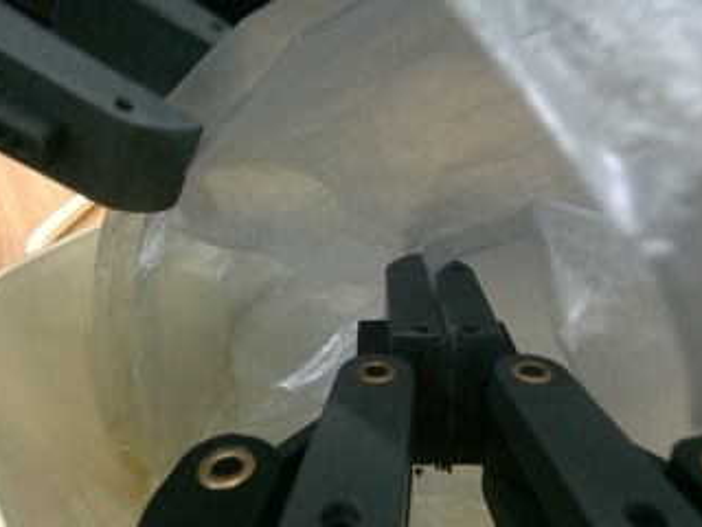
<question>how far away is the spot at (62, 374) from the camera in this shot</question>
<answer>16.7 cm</answer>
<question>Is the spot at (437, 444) nearer than 4 cm to the camera or not? Write 1 for yes and 0 for no.</question>
<answer>0</answer>
<question>Depth of the spot at (477, 306) from the viewer?</question>
<answer>8.4 cm</answer>
<question>Tell me how far into the scene the spot at (60, 319) sits, measured from the camera.</question>
<answer>15.9 cm</answer>
<question>What depth would a depth sensor at the camera report for the spot at (40, 391)?</question>
<answer>15.9 cm</answer>
<question>Say which is more distant from the camera: the spot at (64, 91) or the spot at (1, 468).</question>
<answer>the spot at (1, 468)</answer>
